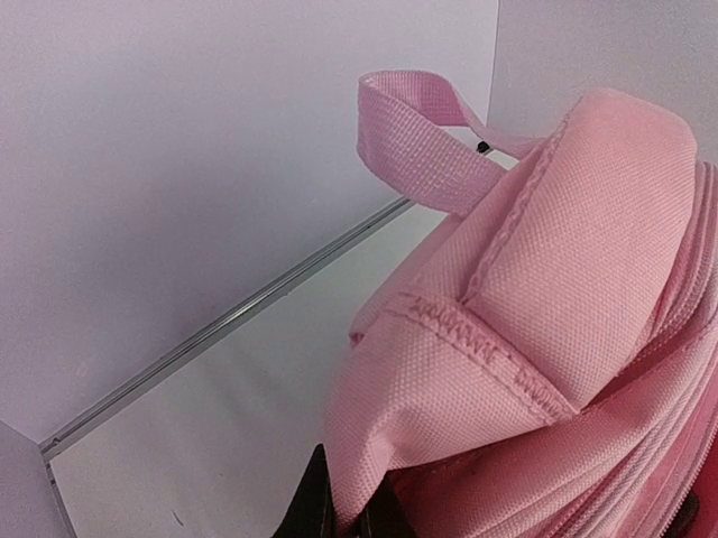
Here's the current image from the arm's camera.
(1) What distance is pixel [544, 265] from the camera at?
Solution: 6.9cm.
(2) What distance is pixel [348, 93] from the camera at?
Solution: 54.9cm.
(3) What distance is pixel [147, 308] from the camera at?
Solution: 48.8cm.
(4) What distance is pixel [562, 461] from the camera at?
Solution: 6.9cm.
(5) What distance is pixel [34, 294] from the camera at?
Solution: 35.2cm.
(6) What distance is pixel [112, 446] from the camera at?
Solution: 42.5cm.
